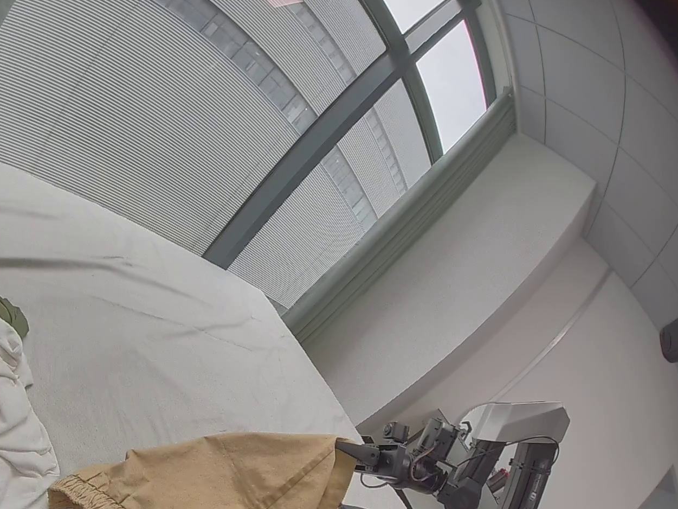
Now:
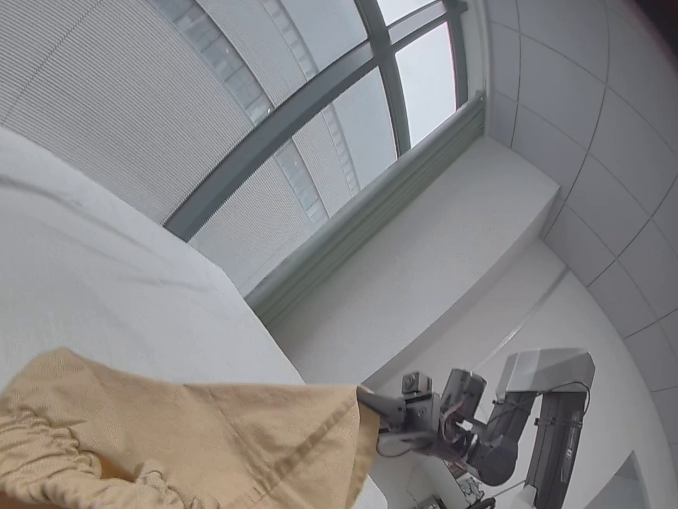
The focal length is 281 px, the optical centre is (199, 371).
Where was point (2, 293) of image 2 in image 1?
[87, 373]
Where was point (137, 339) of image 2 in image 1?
[179, 391]
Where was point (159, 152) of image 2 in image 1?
[196, 188]
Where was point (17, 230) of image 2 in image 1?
[87, 313]
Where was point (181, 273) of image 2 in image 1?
[219, 311]
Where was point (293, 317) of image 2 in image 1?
[337, 326]
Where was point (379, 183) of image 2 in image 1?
[413, 191]
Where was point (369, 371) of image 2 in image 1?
[410, 381]
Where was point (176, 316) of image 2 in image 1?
[211, 361]
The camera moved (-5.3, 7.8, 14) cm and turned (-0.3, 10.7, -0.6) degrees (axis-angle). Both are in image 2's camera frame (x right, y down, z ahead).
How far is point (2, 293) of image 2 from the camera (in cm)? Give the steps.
Match in image 1: (87, 373)
Lens distortion: too large to triangulate
Depth ≈ 24.6 cm
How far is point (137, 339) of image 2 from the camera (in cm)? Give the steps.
Match in image 1: (179, 391)
Lens distortion: small
Corrected for the turn = (179, 391) rotated by (0.3, -10.7, 0.6) degrees = (125, 390)
Disparity in y = 390 - 339 = 51 px
Pixels from centre = 390 - 371 = 19 px
Depth = (focal length · move down - pixels from centre · move ahead) / disparity = (281 · 7.8 - 19 · 14) / 51 = (2191.8 - 266) / 51 = 1925.8 / 51 = 37.8 cm
